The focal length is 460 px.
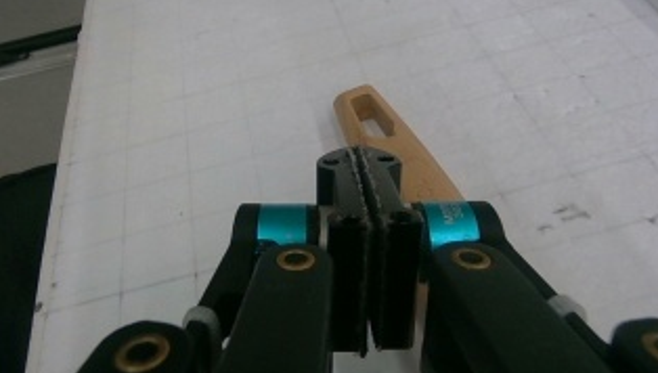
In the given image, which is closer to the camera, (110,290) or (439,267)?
(439,267)

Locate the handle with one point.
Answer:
[388,133]

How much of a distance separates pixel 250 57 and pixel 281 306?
15.0 cm

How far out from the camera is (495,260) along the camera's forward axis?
0.234ft

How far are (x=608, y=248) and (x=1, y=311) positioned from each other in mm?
258

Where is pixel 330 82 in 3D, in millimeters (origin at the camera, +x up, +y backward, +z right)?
(40, -176, 0)

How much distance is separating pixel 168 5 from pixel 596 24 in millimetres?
192

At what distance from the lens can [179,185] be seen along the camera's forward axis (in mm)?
156

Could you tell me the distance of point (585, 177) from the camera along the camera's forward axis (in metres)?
0.140

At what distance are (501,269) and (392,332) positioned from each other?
0.074 feet

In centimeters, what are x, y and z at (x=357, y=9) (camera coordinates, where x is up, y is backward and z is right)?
(7.9, -20.1, 1.2)

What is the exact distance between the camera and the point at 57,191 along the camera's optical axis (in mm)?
161

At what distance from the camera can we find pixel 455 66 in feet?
0.569

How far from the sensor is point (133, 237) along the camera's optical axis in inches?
5.75

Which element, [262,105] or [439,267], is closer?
[439,267]

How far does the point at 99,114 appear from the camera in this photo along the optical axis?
0.598 feet

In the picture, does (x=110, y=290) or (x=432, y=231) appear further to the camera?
(x=110, y=290)

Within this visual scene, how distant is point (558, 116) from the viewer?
0.508 ft
